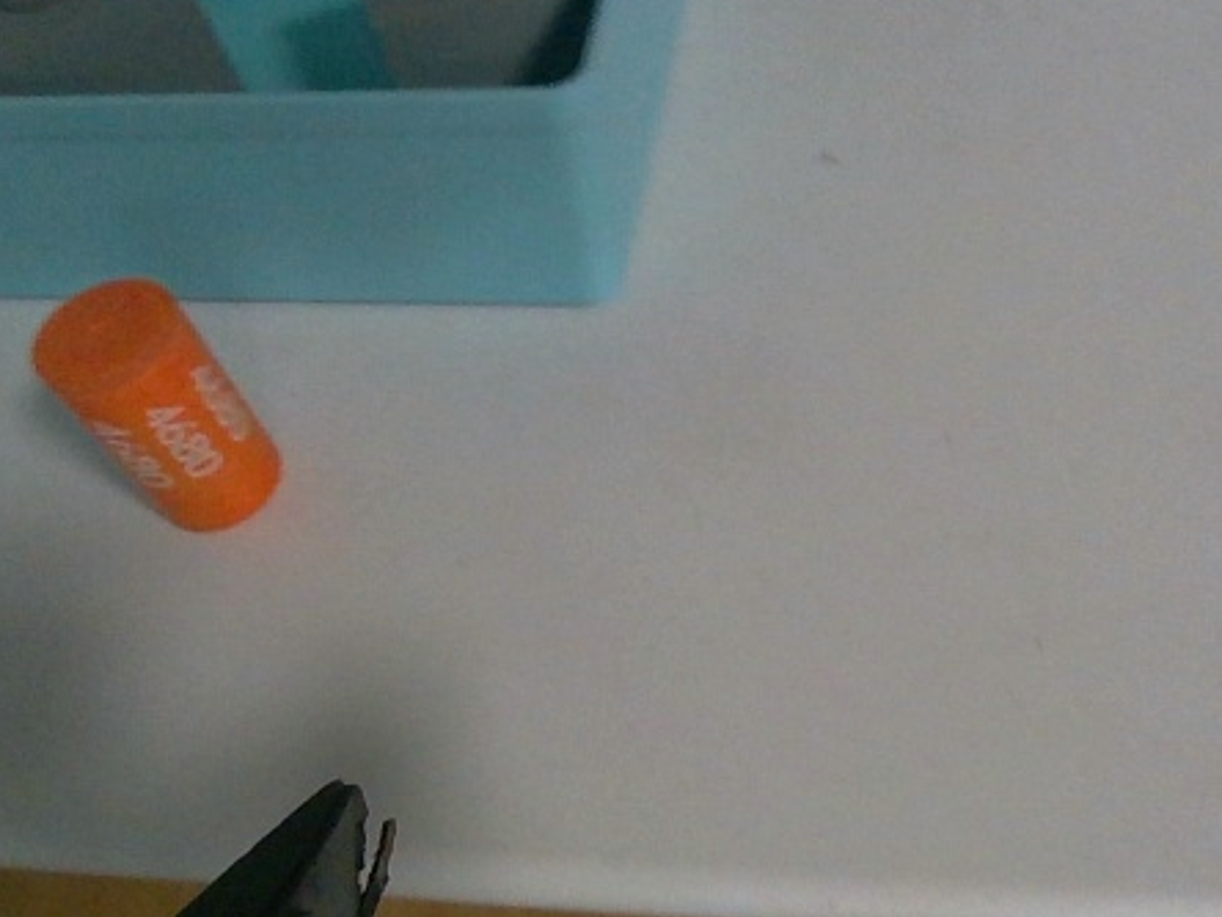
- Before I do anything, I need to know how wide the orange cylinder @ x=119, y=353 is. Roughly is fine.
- 4 centimetres
